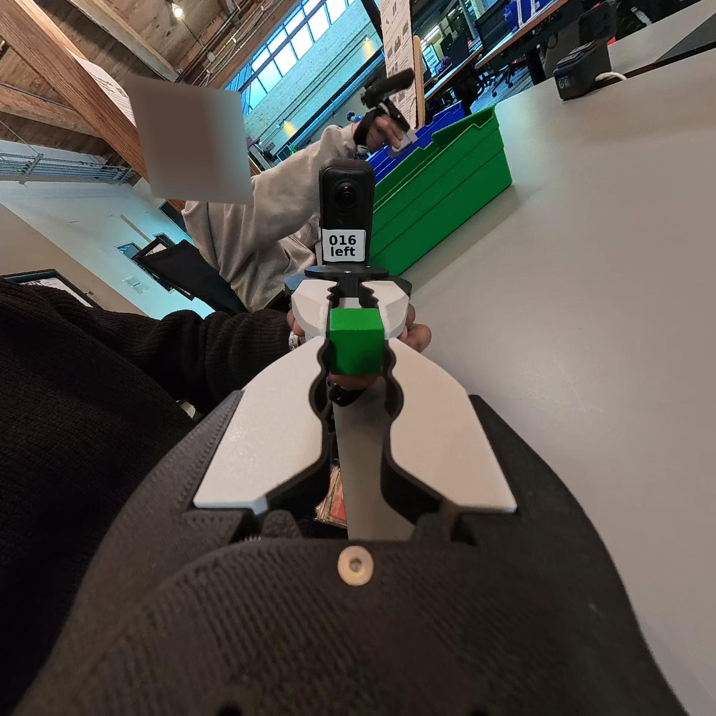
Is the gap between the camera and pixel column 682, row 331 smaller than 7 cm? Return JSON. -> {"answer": false}
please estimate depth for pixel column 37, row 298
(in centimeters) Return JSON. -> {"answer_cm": 30.6}
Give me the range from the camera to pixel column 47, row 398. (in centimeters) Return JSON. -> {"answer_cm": 25.5}
